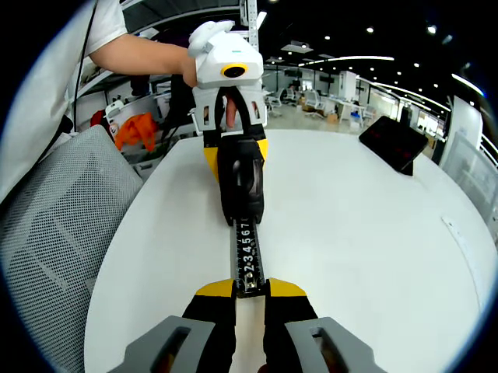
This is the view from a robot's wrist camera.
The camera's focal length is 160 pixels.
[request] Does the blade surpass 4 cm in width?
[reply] no
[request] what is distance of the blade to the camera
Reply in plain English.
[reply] Roughly 11.2 cm from the viewpoint.
